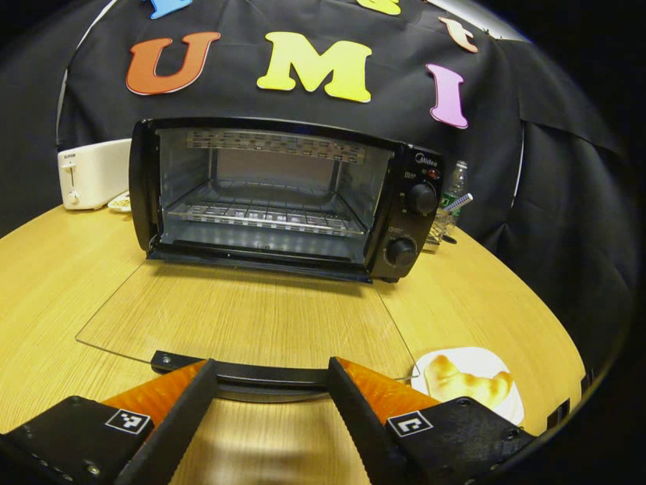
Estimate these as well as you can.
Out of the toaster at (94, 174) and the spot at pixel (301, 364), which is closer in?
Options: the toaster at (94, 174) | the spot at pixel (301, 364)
the spot at pixel (301, 364)
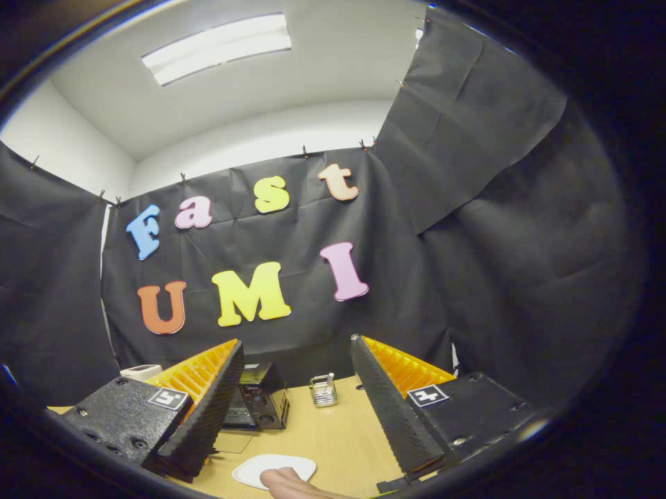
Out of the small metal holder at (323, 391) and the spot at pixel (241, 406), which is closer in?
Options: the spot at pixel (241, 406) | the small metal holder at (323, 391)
the spot at pixel (241, 406)
